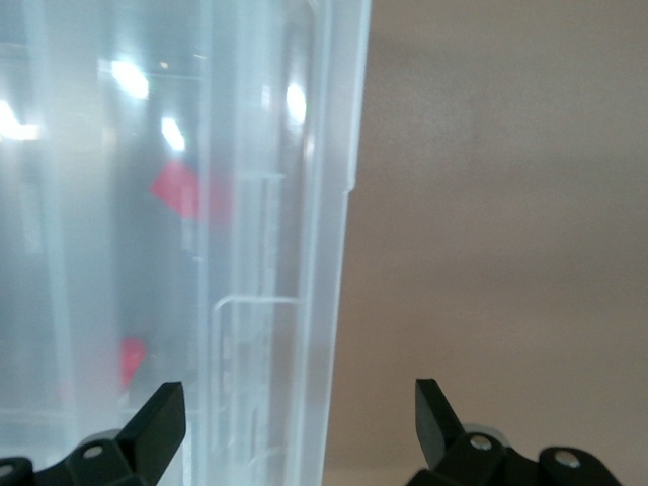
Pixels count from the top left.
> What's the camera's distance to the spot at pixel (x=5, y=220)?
Estimated at 32.2 cm.
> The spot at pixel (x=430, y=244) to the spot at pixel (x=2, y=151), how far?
It's about 36.6 cm.
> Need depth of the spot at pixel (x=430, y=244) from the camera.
I'd estimate 36.5 cm.
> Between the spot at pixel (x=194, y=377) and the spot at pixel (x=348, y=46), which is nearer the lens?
The spot at pixel (x=348, y=46), it seems.
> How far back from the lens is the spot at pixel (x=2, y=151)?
I'd say 30.8 cm.
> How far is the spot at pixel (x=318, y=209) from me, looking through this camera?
The camera is 34.5 cm from the spot at pixel (x=318, y=209).
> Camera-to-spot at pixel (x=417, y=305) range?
The depth is 37.9 cm.
